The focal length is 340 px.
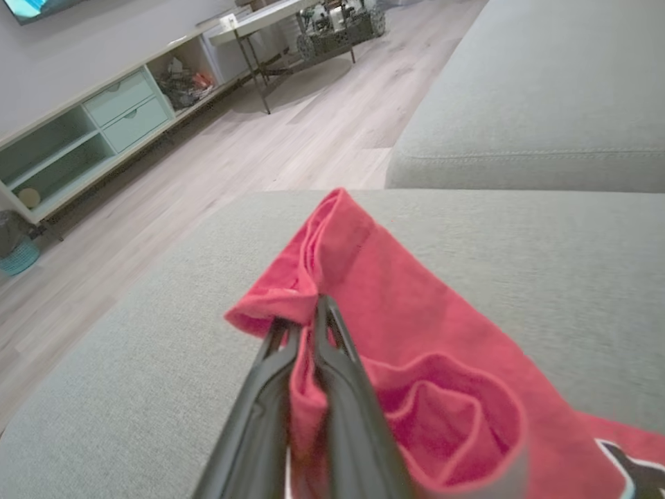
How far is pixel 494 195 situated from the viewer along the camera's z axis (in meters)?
0.345

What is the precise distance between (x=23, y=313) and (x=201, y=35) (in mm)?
1870

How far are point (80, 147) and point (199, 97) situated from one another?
2.694 ft

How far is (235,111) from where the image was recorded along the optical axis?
2.327 meters

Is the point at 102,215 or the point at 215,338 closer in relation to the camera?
the point at 215,338

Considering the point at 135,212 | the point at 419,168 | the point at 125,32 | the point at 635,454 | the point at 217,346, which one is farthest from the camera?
the point at 125,32

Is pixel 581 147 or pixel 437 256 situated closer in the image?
pixel 437 256

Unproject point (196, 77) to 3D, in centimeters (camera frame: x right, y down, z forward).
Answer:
(-94.1, -119.5, 227.4)

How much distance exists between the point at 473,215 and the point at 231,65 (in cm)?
248.4

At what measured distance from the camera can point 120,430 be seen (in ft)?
0.889

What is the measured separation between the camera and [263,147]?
1686mm

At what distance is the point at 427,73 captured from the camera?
166.1cm

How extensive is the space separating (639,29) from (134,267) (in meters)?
1.510

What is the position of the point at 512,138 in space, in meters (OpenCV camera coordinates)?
(0.237, -0.146, 0.467)

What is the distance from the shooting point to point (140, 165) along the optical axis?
86.93 inches

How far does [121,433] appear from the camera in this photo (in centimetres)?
26.8

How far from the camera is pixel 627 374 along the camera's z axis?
0.634 ft

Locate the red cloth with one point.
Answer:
(386, 305)
